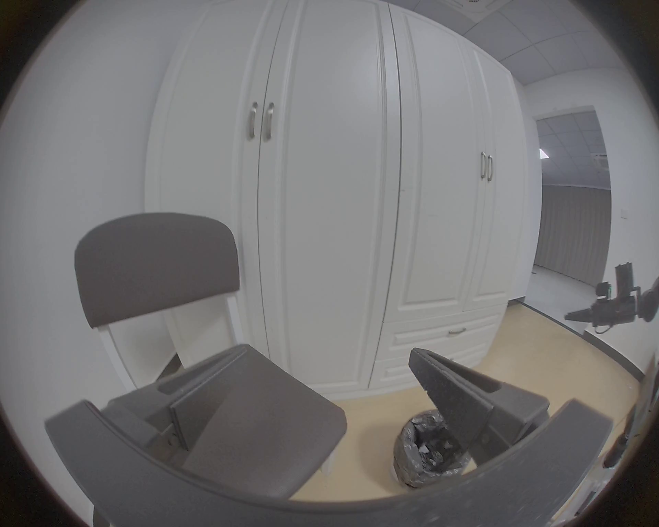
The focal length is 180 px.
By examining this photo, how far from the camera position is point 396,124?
426mm

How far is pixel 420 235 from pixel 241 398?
649mm

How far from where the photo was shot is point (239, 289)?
1.510 ft

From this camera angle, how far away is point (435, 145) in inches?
17.89

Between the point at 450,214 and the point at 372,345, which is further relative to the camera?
the point at 372,345

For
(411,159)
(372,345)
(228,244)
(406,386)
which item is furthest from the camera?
(406,386)

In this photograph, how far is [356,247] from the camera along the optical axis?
51.3cm

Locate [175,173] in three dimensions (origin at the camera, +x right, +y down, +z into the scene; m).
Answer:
(-0.446, -0.266, 0.383)

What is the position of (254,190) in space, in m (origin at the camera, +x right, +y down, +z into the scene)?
(-0.195, -0.196, 0.435)

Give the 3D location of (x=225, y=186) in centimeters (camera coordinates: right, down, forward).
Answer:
(-27.8, -21.1, 42.0)

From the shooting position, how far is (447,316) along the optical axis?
0.64 metres

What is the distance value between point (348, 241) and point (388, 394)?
777mm

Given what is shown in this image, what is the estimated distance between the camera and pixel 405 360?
26.37 inches

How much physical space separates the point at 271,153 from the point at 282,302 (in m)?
0.43

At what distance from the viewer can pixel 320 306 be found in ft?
1.80

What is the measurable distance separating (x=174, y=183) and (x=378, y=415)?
1.15 m

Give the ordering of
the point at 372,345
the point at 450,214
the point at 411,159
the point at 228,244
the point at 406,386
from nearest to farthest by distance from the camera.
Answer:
the point at 228,244, the point at 411,159, the point at 450,214, the point at 372,345, the point at 406,386

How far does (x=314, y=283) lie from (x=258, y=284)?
167mm

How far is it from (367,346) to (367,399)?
1.157 feet

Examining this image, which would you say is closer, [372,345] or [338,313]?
[338,313]

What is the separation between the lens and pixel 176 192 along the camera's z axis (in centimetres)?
40.0

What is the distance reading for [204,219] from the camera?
0.37 meters

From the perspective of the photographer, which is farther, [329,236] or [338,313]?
[338,313]
